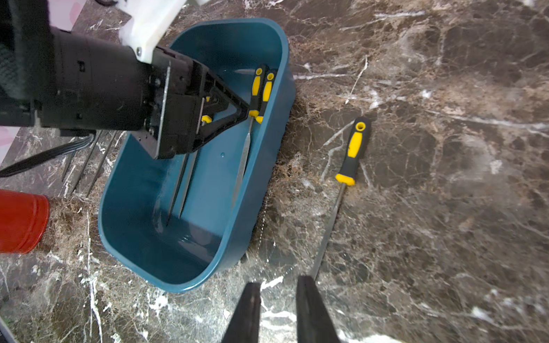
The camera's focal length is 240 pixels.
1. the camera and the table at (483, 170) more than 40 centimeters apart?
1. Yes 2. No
2. No
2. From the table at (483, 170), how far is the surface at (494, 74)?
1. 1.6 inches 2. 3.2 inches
2. 3.2 inches
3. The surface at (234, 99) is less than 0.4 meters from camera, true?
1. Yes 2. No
1. Yes
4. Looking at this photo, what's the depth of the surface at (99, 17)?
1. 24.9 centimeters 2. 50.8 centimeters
2. 50.8 centimeters
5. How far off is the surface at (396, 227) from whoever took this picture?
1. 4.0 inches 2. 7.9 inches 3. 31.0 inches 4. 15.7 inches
2. 7.9 inches
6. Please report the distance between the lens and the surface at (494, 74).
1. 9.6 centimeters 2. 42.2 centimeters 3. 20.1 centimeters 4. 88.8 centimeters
3. 20.1 centimeters
